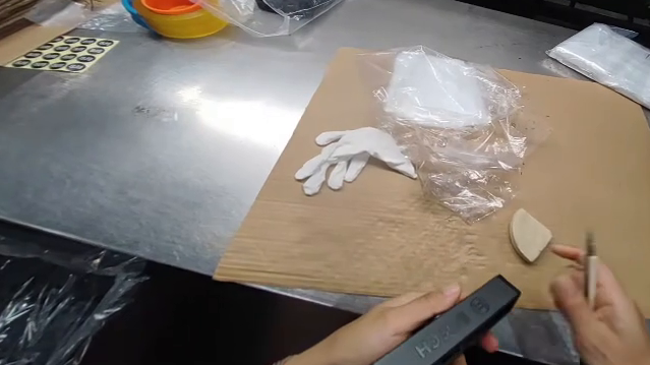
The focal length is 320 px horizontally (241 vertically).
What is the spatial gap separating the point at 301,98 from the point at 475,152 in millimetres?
271

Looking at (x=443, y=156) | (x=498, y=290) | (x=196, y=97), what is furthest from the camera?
(x=196, y=97)

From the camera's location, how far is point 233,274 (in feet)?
1.361

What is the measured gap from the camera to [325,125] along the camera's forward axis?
0.460m

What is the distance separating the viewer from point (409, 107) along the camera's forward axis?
442 mm

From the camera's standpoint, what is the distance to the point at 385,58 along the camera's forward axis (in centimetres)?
47.6

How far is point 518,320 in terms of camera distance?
348 mm

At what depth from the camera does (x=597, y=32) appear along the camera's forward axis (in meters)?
0.419

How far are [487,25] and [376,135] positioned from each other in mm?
403

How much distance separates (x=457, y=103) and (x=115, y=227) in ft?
1.413

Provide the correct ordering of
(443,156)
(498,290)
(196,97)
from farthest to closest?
(196,97)
(443,156)
(498,290)

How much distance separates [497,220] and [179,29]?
60.0 centimetres

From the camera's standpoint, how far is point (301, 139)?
0.460m

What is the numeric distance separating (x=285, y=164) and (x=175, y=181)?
0.116m

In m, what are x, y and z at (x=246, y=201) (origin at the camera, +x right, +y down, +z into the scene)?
(-0.082, 0.024, 0.443)

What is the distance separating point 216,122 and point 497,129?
38.0 cm

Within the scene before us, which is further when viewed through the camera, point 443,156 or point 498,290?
point 443,156

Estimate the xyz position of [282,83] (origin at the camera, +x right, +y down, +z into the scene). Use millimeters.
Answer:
(-68, -193, 502)

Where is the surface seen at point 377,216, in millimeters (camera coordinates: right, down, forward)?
(61, 53, 409)

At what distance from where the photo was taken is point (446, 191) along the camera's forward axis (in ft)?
1.267

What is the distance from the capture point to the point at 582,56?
41.5 centimetres
